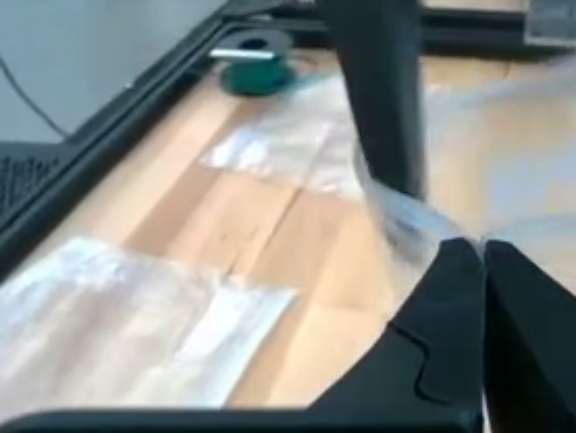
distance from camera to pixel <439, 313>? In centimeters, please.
7.7 centimeters

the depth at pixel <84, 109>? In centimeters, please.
217.4 centimeters

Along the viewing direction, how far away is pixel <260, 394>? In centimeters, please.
34.2 centimeters

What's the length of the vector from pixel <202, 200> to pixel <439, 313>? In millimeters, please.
404 millimeters

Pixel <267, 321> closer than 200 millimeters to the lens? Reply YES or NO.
NO

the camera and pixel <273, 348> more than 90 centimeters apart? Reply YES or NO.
NO

